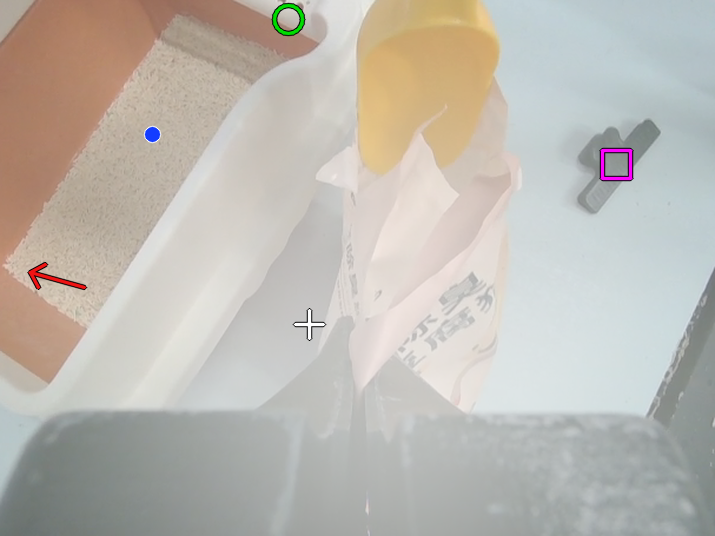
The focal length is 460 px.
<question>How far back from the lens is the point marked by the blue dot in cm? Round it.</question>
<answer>44 cm</answer>
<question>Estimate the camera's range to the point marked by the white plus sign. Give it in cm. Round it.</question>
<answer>41 cm</answer>
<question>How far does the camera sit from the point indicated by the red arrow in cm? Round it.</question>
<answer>43 cm</answer>
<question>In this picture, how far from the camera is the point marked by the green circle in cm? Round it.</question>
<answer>36 cm</answer>
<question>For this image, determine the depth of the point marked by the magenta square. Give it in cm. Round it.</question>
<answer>40 cm</answer>
